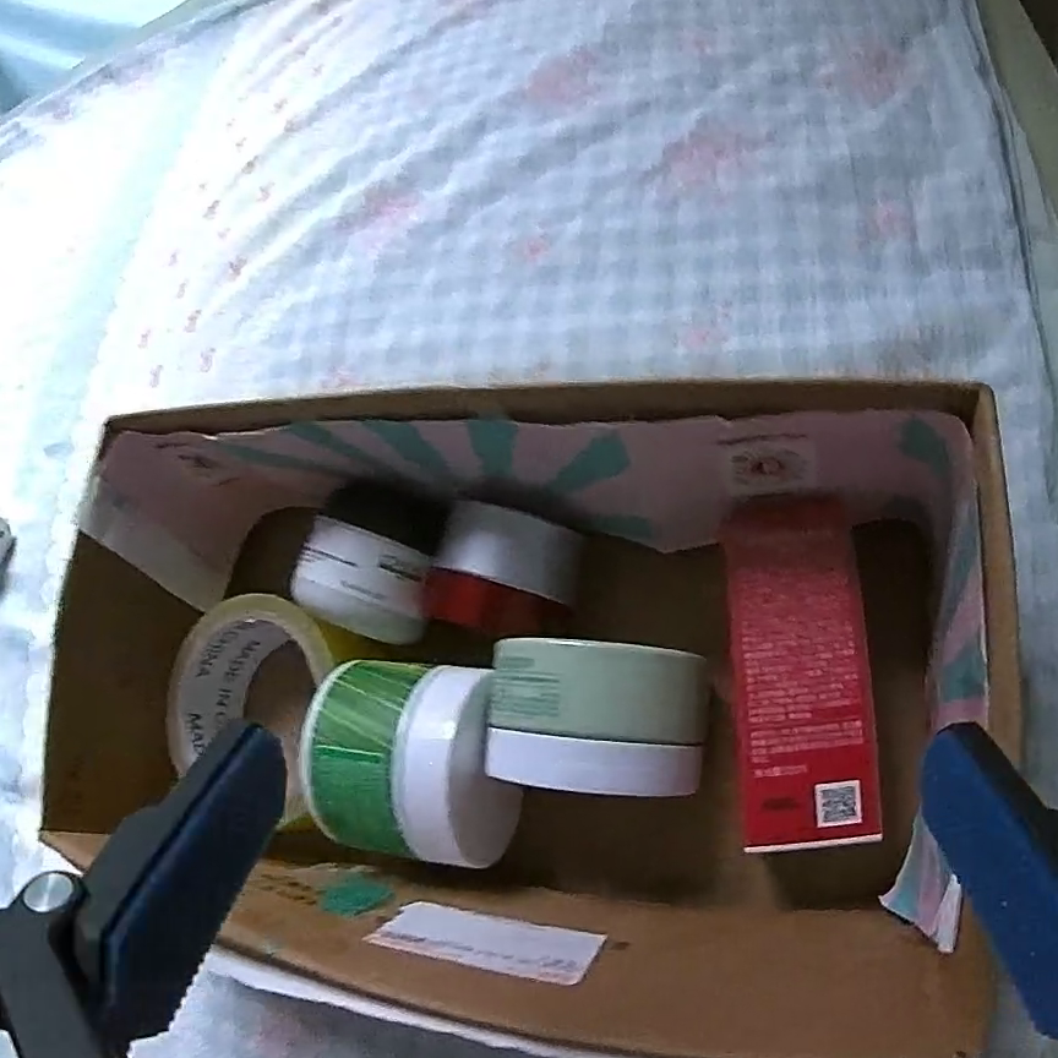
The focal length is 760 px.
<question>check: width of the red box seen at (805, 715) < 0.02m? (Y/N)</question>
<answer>N</answer>
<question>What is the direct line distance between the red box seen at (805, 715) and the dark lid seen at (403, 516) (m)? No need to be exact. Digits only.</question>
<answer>0.16</answer>
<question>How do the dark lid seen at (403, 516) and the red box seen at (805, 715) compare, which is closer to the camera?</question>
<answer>red box</answer>
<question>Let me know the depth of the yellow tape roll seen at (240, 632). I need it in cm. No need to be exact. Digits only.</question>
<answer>28</answer>
